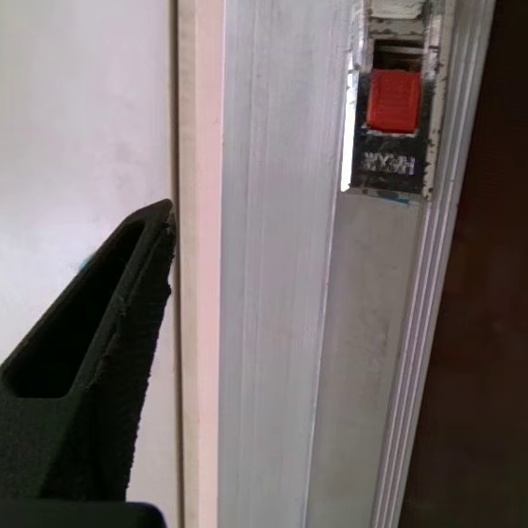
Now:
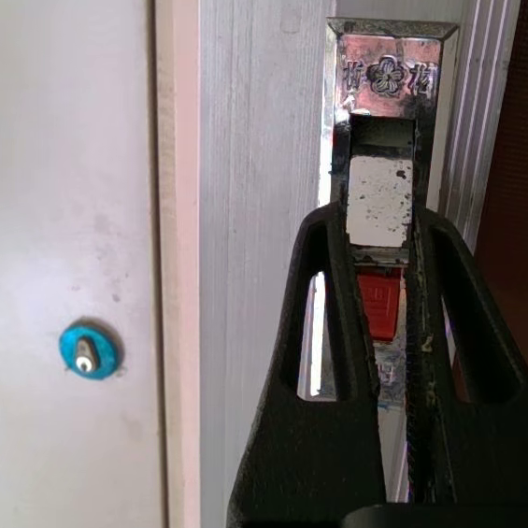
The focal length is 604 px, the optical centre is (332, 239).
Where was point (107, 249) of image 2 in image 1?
[126, 179]
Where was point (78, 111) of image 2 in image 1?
[99, 37]
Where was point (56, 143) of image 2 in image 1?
[77, 70]
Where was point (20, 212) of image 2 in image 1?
[41, 142]
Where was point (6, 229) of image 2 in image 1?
[27, 159]
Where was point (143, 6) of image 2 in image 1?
out of view
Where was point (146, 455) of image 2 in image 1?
[163, 388]
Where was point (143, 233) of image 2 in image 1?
[163, 162]
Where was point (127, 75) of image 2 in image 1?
out of view
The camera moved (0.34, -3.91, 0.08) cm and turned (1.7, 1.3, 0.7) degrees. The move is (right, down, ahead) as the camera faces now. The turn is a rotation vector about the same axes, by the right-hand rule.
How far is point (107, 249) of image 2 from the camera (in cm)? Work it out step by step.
Match in image 1: (126, 179)
Lens distortion: small
Without the rotation = (126, 179) rotated by (-1.7, -1.3, -0.7) degrees = (110, 199)
Shift in y = 199 - 249 = -50 px
Pixels from centre = 199 - 239 = -40 px
Depth = (focal length * move down - pixels from centre * move ahead) / shift = (604 * (-3.91) - (-40) * 0.08) / (-50) = (-2361.64 - (-3.2)) / (-50) = -2358.44 / (-50) = 47.2 cm
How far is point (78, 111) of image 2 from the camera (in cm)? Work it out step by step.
Match in image 1: (99, 37)
Lens distortion: small
Without the rotation = (99, 37) rotated by (-1.7, -1.3, -0.7) degrees = (83, 58)
Shift in y = 58 - 111 = -53 px
Pixels from centre = 58 - 239 = -181 px
Depth = (focal length * move down - pixels from centre * move ahead) / shift = (604 * (-3.91) - (-181) * 0.08) / (-53) = (-2361.64 - (-14.48)) / (-53) = -2347.16 / (-53) = 44.3 cm
